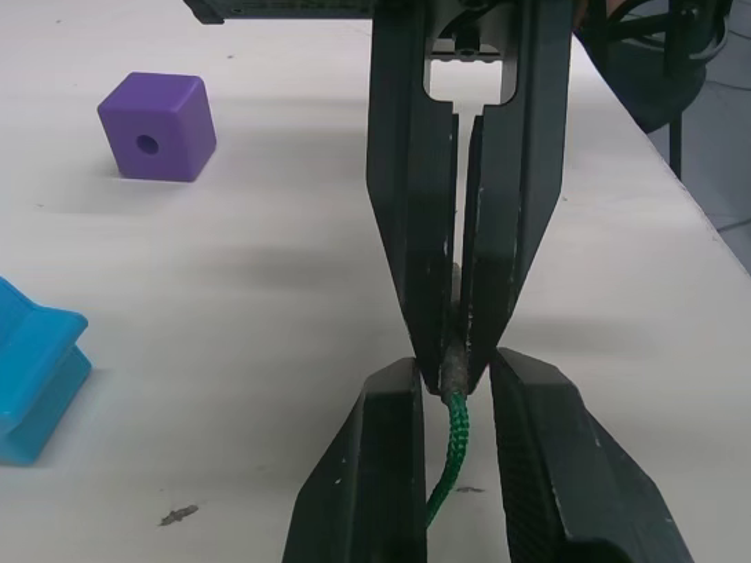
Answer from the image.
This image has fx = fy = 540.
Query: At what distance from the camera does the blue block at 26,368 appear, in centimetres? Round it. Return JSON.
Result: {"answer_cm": 11}
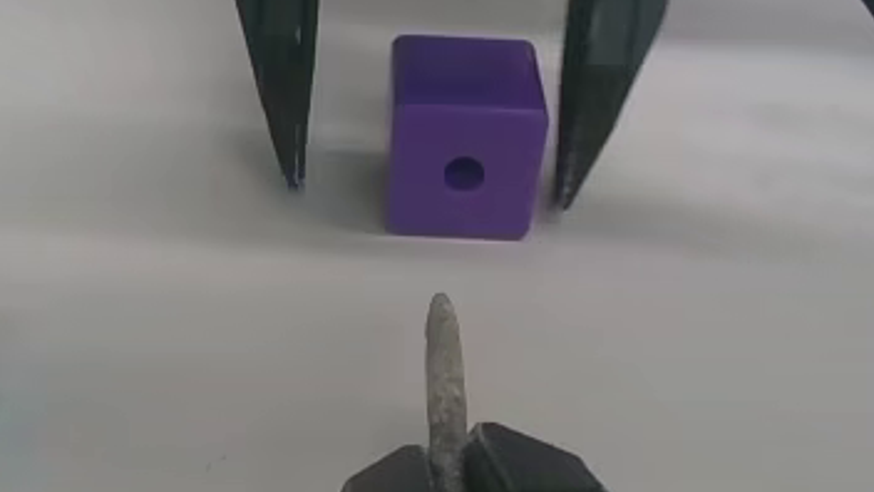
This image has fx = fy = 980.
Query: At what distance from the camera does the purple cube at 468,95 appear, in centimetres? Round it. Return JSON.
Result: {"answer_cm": 17}
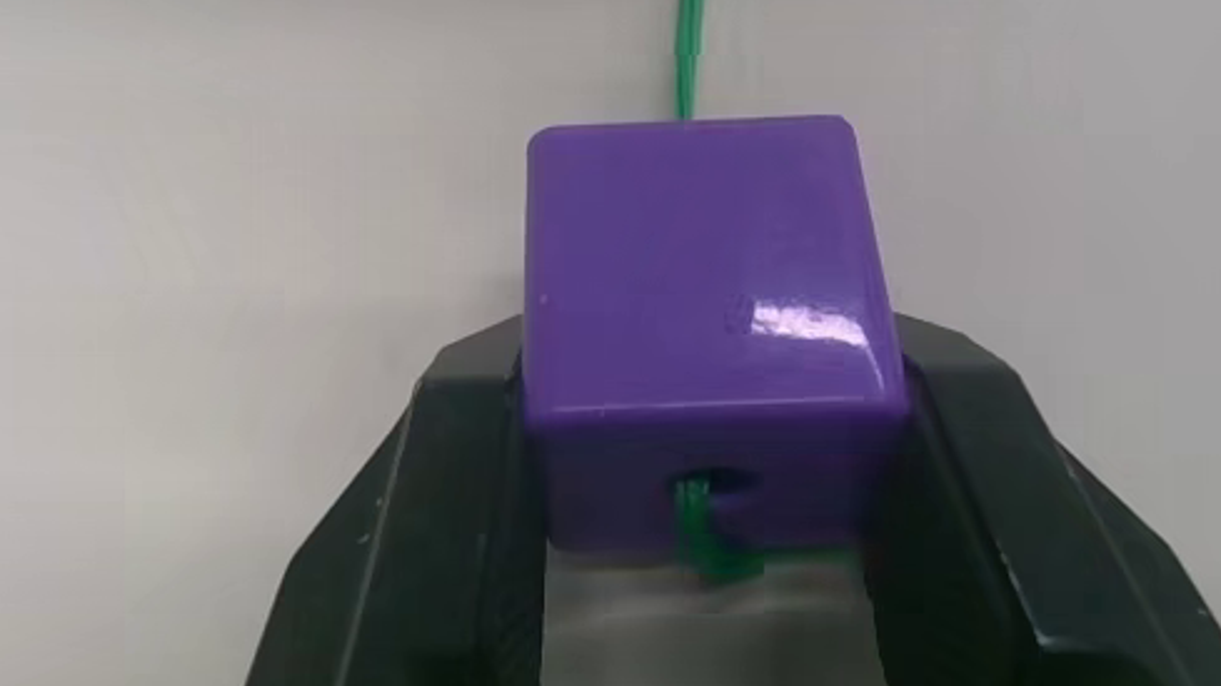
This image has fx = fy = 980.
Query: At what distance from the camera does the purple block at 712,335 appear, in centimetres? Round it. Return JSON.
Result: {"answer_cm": 7}
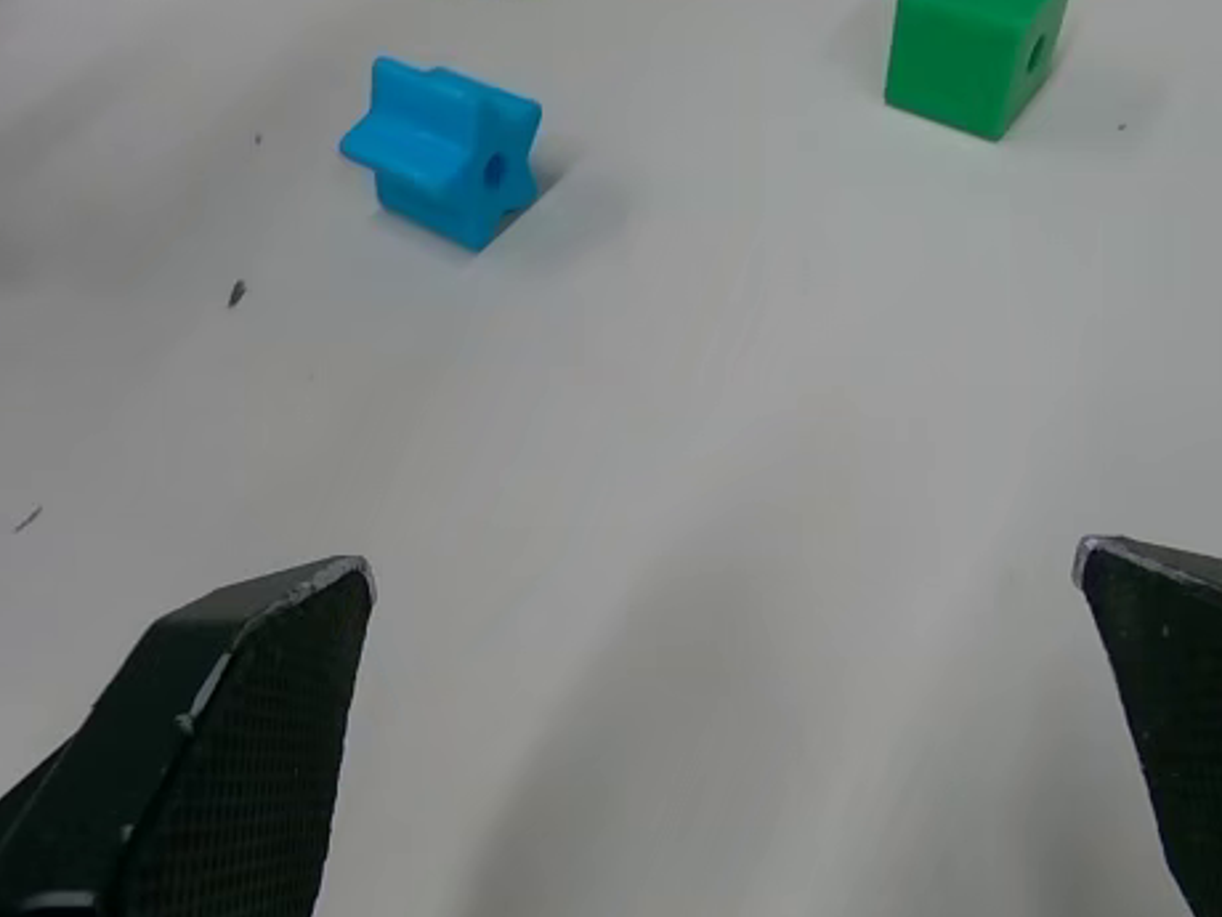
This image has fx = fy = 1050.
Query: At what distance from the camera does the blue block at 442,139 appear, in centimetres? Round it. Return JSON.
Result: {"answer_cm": 20}
